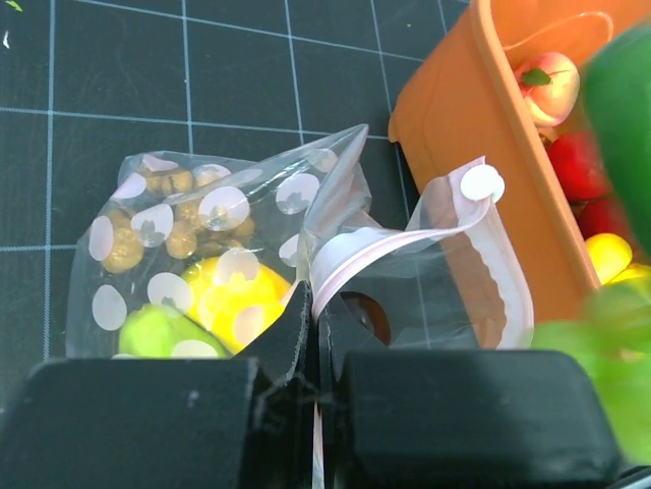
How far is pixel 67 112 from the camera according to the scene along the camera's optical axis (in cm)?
31.2

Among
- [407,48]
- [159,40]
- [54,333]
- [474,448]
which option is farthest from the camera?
[407,48]

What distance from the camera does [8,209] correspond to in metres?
0.282

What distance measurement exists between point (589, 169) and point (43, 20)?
0.524 meters

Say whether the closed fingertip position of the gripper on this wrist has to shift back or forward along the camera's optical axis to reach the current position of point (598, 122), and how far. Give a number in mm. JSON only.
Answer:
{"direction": "back", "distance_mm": 53}

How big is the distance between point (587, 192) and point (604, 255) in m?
0.126

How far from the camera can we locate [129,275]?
0.287m

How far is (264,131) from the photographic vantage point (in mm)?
375

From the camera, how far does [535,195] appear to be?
27.2cm

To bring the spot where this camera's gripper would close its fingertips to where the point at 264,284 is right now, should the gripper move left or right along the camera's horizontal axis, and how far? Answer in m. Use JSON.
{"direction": "left", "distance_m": 0.040}

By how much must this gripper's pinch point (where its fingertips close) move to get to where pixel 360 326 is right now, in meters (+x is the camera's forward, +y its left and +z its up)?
(-0.046, -0.012, -0.002)

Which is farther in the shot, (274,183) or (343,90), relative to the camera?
(343,90)

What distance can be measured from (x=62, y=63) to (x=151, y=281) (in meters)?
0.197

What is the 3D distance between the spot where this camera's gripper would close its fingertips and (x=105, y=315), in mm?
205

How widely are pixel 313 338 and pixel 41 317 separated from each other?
256 millimetres

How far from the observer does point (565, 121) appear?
1.567ft

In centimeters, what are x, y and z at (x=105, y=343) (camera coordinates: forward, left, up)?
(27.6, 15.4, -6.8)

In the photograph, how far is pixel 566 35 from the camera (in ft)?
1.420

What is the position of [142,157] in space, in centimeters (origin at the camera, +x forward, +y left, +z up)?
(32.2, 14.9, 7.2)

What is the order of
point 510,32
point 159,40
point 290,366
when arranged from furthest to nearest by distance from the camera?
point 510,32 → point 159,40 → point 290,366

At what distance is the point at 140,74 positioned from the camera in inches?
13.44

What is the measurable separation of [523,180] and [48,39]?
384 mm

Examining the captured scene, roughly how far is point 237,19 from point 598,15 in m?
0.373

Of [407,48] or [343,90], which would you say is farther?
[407,48]

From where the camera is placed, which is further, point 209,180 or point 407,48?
point 407,48

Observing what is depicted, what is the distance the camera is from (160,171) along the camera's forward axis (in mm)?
318

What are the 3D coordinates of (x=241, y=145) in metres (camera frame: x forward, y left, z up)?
(0.363, 0.077, 0.092)
